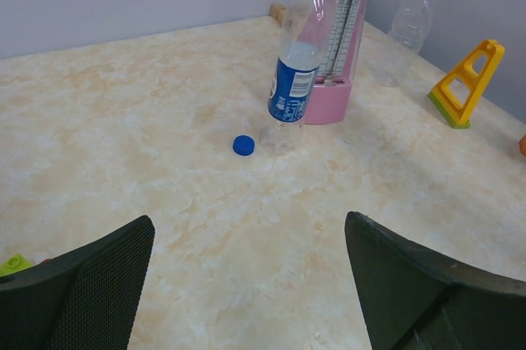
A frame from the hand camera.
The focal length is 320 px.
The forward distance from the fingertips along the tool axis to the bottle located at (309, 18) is 250 millimetres.
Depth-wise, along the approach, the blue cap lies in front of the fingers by 243 millimetres.
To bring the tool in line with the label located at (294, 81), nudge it right.
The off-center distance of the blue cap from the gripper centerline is 9 millimetres left.
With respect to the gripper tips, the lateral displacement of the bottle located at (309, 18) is 59 millimetres right.
